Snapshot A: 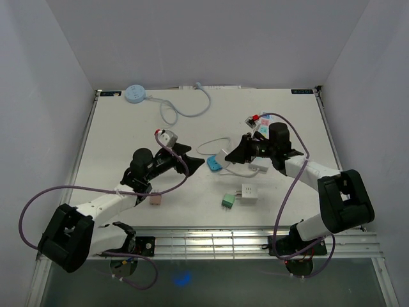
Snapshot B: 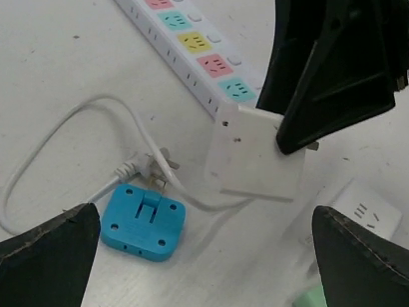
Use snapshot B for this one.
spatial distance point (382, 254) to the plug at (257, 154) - 149 mm
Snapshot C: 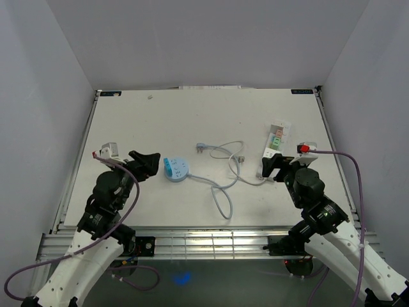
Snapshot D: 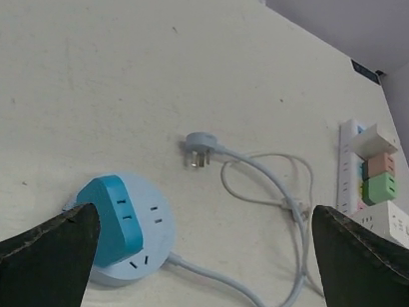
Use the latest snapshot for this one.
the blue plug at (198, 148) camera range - 456 mm
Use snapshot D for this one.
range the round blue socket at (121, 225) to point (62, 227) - 169 mm
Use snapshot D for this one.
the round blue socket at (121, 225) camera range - 284 mm
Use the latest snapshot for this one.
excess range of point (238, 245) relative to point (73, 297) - 328 mm
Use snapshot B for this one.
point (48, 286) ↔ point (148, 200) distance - 231 mm
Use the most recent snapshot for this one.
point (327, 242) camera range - 127 mm
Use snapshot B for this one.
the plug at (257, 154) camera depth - 239 mm
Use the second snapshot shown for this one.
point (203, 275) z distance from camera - 327 mm
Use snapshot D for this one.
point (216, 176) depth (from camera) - 481 mm
